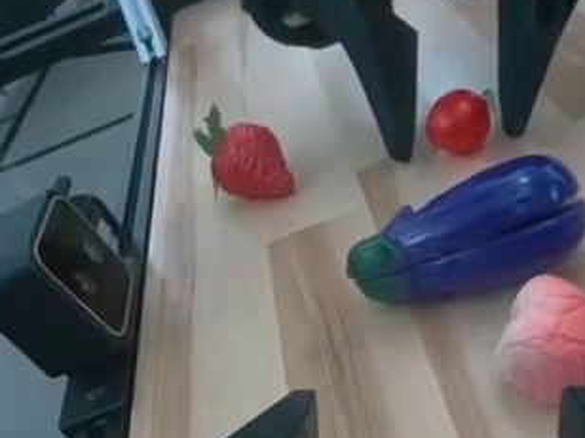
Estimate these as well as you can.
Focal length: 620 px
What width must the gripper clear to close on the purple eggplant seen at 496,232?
3.1 cm.
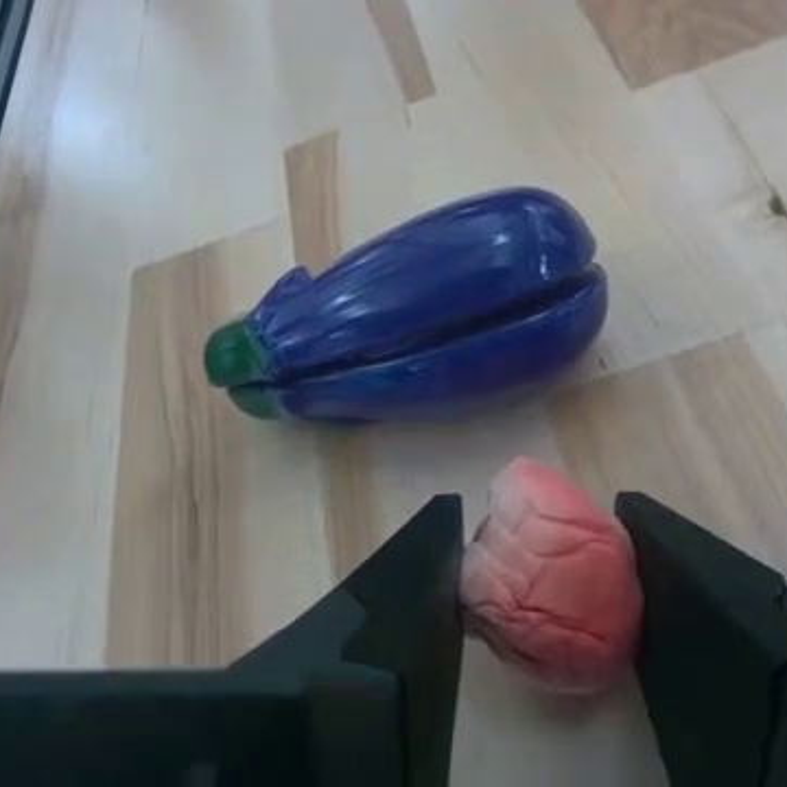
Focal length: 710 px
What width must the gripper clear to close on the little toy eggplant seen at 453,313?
3.2 cm.
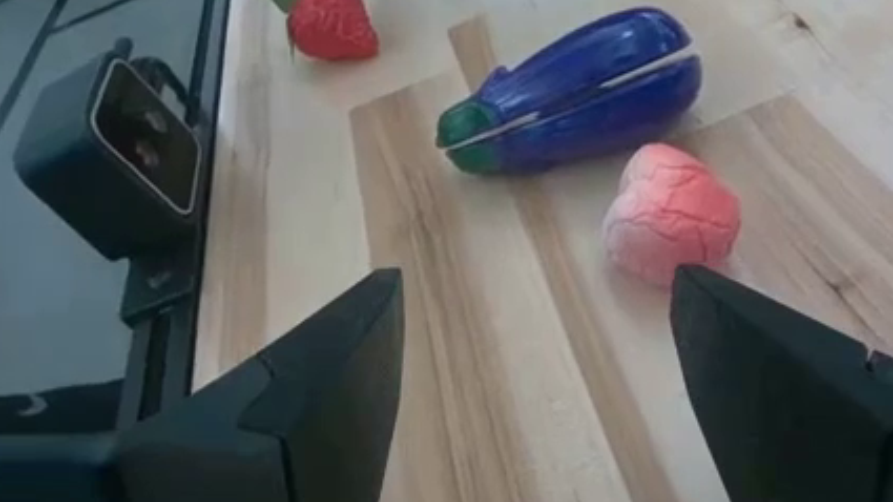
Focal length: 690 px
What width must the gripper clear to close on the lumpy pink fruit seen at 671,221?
2.6 cm.
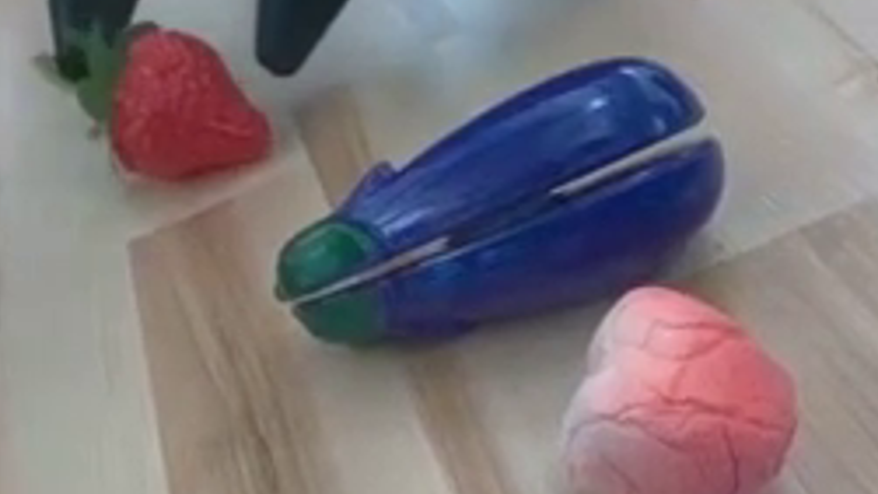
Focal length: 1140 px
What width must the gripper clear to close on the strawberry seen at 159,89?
2.9 cm.
